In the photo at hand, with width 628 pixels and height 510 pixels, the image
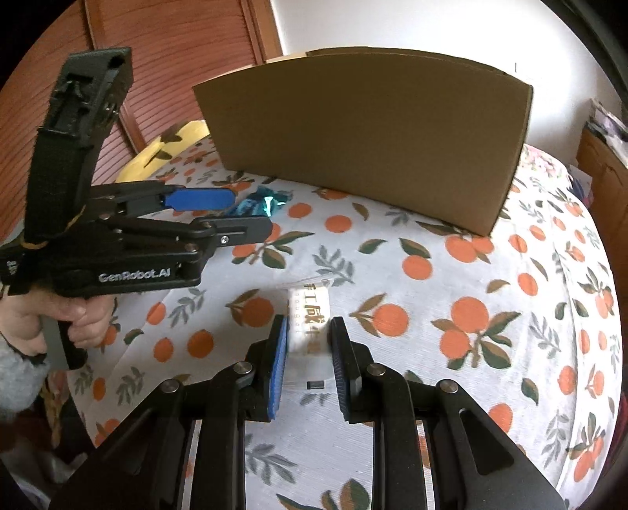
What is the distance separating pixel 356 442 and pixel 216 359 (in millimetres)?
93

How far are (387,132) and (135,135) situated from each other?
0.799 meters

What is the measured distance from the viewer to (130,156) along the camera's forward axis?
0.599 m

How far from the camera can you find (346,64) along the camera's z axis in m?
0.114

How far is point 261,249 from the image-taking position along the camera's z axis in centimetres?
18.2

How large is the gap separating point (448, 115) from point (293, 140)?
0.425 ft

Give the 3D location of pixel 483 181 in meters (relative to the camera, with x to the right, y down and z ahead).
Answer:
(0.117, -0.052, 0.123)

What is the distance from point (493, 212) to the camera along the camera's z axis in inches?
5.24

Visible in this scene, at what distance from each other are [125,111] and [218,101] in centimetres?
63.7

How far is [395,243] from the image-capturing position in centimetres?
16.5

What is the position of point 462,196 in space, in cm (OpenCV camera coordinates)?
(11.0, -4.5, 14.2)

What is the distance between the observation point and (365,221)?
18.4 centimetres

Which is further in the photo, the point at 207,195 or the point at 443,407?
the point at 207,195

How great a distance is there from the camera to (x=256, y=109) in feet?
0.595

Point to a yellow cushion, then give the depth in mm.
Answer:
(165, 153), 547 mm

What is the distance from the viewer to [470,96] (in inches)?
3.49

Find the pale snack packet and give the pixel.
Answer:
(310, 318)

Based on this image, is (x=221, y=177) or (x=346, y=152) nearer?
(x=346, y=152)

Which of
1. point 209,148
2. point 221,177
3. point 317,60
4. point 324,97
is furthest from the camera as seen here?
point 209,148
